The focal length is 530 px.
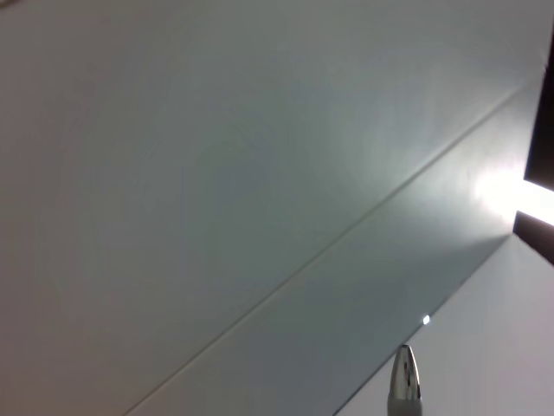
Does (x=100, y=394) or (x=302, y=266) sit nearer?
(x=100, y=394)

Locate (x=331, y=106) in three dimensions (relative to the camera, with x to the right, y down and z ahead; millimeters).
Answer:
(66, -113, 575)

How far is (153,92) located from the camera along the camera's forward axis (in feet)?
1.372

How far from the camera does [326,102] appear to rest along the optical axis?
0.567 metres

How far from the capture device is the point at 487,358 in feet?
3.334

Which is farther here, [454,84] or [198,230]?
[454,84]

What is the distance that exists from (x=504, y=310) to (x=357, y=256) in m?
0.492

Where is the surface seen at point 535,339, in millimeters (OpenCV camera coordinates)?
(517, 253, 1041)

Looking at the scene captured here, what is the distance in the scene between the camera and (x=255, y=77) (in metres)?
0.483

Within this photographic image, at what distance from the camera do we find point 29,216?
1.293 feet

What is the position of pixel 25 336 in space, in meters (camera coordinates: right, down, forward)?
(-0.201, 0.104, 0.437)

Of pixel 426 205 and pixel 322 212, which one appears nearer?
pixel 322 212

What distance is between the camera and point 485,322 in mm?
1064

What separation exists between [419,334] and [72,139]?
0.848 metres

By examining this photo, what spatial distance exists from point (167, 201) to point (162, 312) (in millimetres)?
126

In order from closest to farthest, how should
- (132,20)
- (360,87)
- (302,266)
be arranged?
(132,20) < (360,87) < (302,266)

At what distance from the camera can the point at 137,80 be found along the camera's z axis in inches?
15.93

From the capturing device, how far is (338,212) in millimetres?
678

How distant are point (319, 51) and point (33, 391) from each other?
41.2 centimetres

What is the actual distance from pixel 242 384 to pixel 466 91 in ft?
1.718

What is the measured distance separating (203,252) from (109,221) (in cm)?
11.9

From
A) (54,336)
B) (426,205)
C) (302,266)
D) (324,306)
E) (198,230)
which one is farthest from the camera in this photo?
(426,205)

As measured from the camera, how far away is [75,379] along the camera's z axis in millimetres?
493
